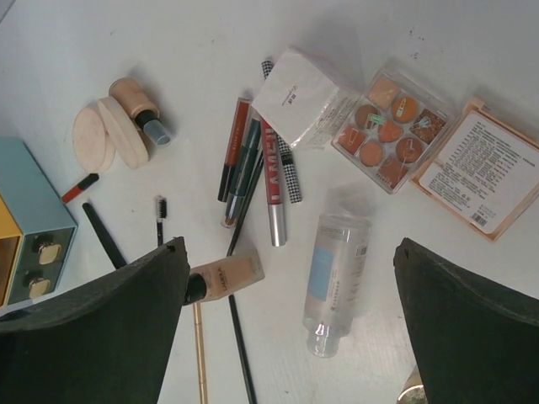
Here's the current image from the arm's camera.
- Identify whether the tan foundation bottle at pixel (219, 278) is left or right of the gripper in the image.
- left
- Still short of the tan foundation bottle at pixel (219, 278) after the jaws advance 0.04m straight ahead?
- yes
- Is the palette at pixel (400, 121) within a radius of 0.4m around the gripper fingertips?
- yes
